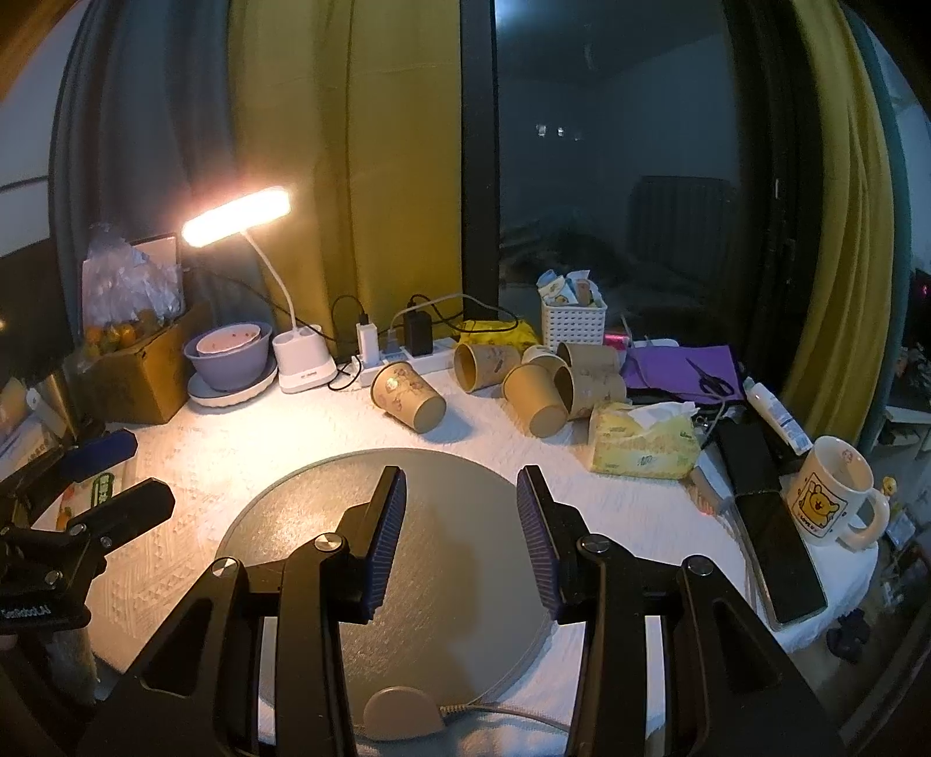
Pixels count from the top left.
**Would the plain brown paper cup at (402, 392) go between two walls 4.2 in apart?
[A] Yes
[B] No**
[A] Yes

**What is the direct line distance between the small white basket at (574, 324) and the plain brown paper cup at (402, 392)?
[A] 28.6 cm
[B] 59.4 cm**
[A] 28.6 cm

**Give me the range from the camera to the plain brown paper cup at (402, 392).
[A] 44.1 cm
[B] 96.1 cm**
[A] 44.1 cm

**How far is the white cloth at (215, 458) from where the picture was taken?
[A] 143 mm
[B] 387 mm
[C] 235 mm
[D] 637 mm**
[B] 387 mm

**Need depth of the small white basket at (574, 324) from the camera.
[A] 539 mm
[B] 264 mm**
[A] 539 mm

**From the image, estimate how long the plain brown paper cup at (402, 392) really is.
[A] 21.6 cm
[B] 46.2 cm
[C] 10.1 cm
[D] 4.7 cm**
[C] 10.1 cm

